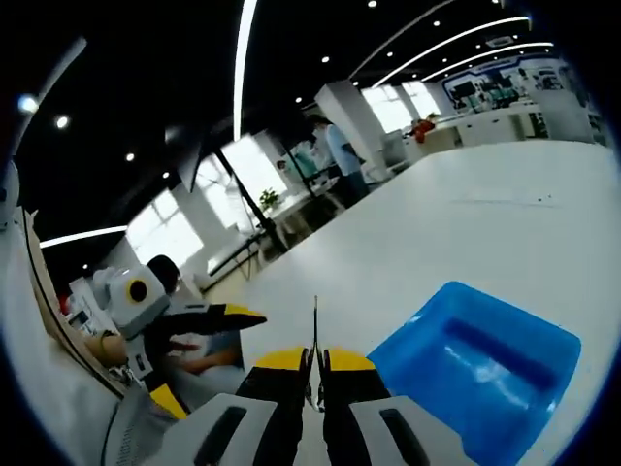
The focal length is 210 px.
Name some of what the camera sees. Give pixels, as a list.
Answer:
- container [475,373]
- tweezers [315,335]

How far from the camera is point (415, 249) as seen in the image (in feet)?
1.132

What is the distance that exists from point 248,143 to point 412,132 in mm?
3106

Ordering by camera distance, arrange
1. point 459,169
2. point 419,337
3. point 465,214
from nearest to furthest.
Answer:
point 419,337
point 465,214
point 459,169

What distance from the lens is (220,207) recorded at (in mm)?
3742

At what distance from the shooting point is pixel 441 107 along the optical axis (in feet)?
13.491

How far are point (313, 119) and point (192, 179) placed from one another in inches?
64.41

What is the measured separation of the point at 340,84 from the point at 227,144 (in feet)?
8.233

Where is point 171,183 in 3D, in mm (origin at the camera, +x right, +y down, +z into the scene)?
(-2899, -1319, 3307)

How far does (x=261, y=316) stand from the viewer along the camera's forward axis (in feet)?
0.690

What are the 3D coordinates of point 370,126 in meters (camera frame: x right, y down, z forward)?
(1.061, -2.272, 3.235)

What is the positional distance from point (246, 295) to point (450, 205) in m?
0.612

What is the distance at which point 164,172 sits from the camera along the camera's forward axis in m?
2.932

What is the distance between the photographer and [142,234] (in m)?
3.206

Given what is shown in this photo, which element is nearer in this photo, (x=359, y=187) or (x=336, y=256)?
(x=336, y=256)

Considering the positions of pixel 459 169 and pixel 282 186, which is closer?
pixel 459 169

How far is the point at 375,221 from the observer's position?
1.820 feet

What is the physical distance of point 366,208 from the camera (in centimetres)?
69.9
